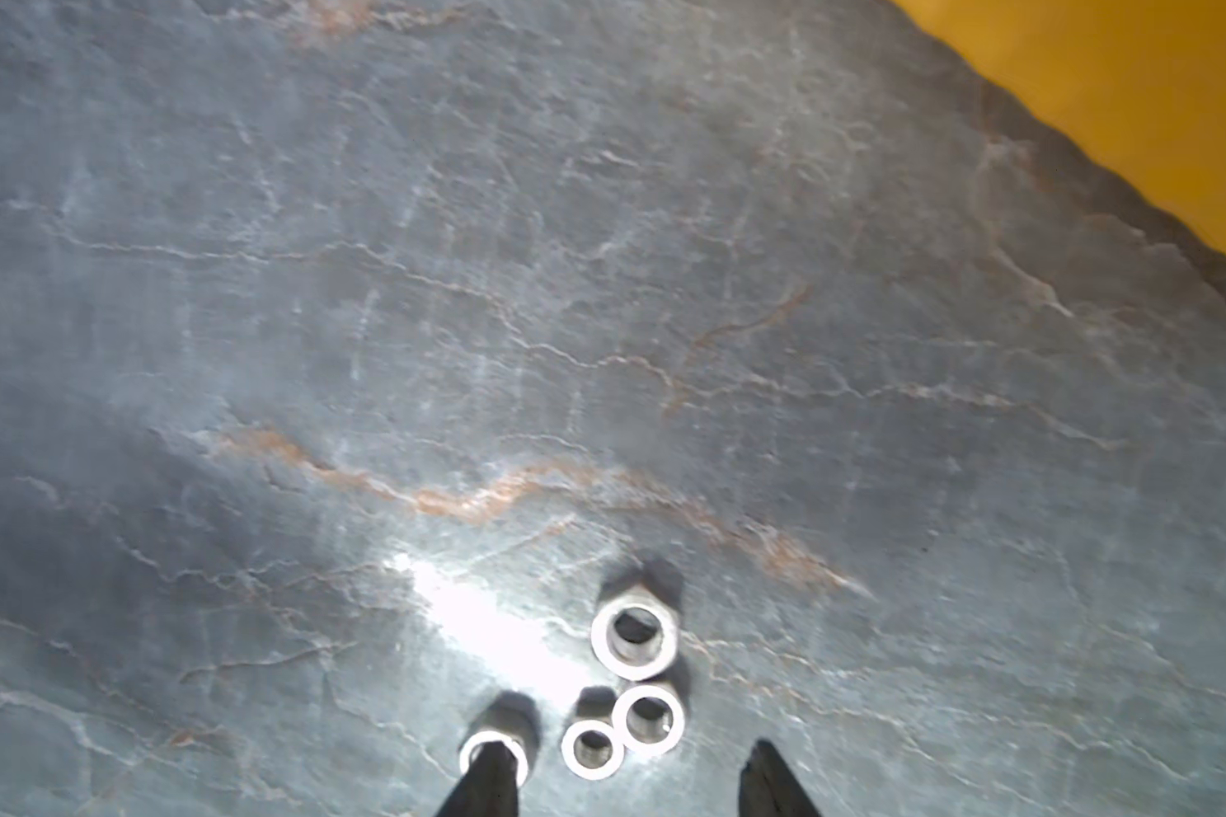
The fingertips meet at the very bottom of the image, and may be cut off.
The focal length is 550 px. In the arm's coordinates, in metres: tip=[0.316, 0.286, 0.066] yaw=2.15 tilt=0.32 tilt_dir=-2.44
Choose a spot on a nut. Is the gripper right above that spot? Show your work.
Nut: at (637, 622)
Where the gripper would land: (632, 641)
Offset right in the picture ≈ 0.002 m
Offset up in the picture ≈ 0.005 m
Picture right, in the arm's axes = (cos(yaw), sin(yaw)) = (cos(2.15), sin(2.15)) = (-0.547, 0.837)
Picture up, in the arm's axes = (-sin(yaw), cos(yaw)) = (-0.837, -0.547)
Move = offset right * picture right + offset up * picture up = 0.002 * (-0.547, 0.837) + 0.005 * (-0.837, -0.547) = (-0.005, -0.001) m
New position = tip + move = (0.316, 0.286) + (-0.005, -0.001) = (0.311, 0.285) m
Length of the move = sqrt((-0.005)^2 + (-0.001)^2) = 0.005 m
Lined up (within 0.02 m)? 0.005 < 0.02, so yes
